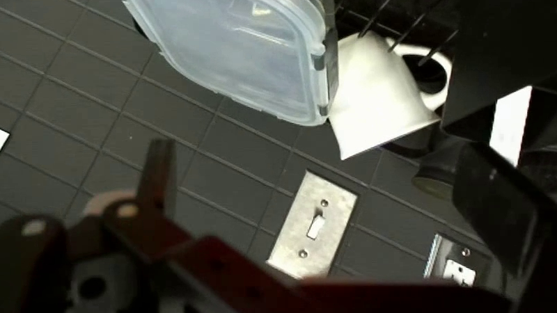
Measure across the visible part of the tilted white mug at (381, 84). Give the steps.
Physical span ≈ 9.4 cm
Edges: (362, 36), (402, 137)
Span in the image = sqrt((402 - 362)^2 + (137 - 36)^2) = 109 px
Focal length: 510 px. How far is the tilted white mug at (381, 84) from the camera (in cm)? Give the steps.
Distance from the camera = focal length * physical span / span in the image = 510 * 9.4 / 109 = 44.0 cm
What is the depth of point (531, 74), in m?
0.25
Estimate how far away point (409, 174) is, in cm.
59.0
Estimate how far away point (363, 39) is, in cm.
45.1
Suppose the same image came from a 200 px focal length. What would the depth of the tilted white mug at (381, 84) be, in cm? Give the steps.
Distance from the camera = focal length * physical span / span in the image = 200 * 9.4 / 109 = 17.2 cm
